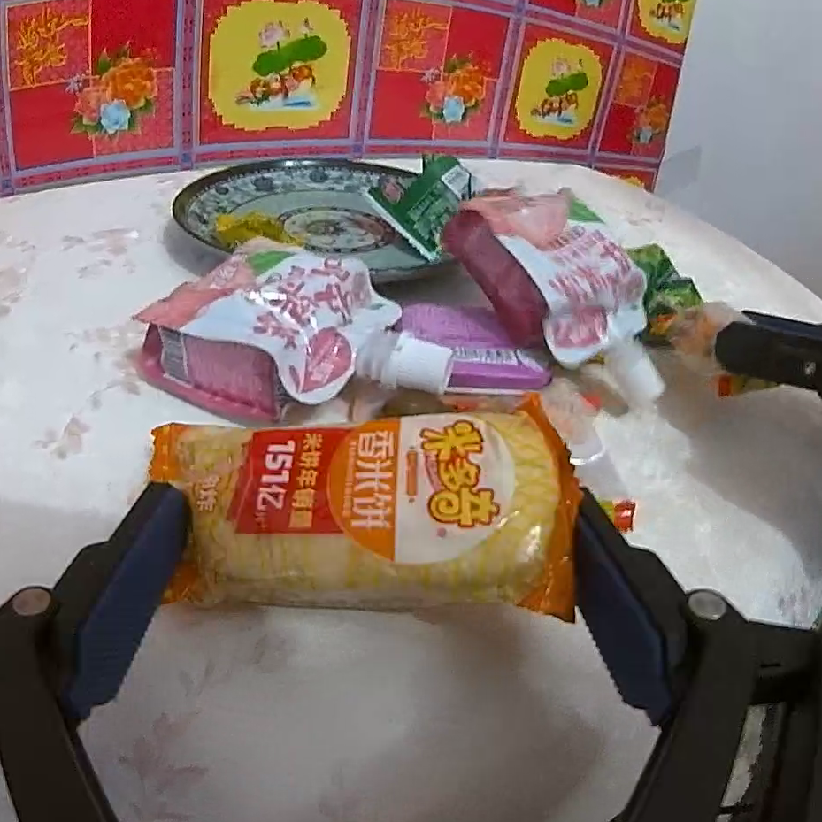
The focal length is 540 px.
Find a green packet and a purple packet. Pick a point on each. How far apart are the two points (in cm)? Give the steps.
Green packet: pixel (419, 210), depth ≈ 27.7 cm
Purple packet: pixel (487, 361), depth ≈ 18.0 cm
Gap across the image ≈ 7.7 cm
Depth gap = 27.7 - 18.0 = 9.7 cm
Total distance = sqrt(gap across the image^2 + depth gap^2) = sqrt(7.7^2 + 9.7^2) = 12.4 cm
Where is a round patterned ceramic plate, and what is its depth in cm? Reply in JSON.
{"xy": [321, 205], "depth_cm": 32.6}
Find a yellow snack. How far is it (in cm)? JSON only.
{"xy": [449, 505], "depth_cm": 9.7}
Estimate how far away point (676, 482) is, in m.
0.16
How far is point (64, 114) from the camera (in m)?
0.33
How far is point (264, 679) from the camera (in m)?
0.10
